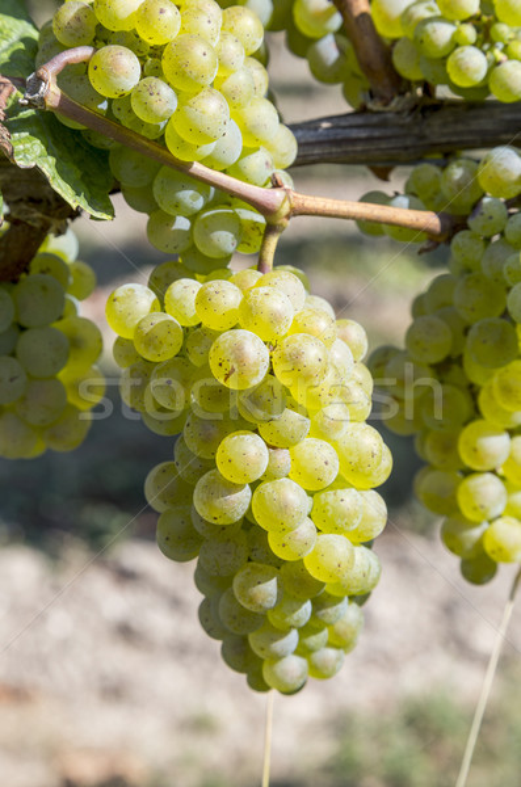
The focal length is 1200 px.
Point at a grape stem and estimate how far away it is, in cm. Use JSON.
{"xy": [219, 180], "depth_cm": 31.0}
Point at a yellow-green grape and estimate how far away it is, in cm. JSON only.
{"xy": [361, 455], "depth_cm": 31.8}
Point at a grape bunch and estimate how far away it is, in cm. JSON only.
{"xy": [260, 458], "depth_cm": 30.1}
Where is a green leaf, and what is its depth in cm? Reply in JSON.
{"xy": [61, 159], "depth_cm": 31.2}
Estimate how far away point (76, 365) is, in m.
0.40
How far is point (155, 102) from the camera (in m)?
0.29
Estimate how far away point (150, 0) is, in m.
0.29
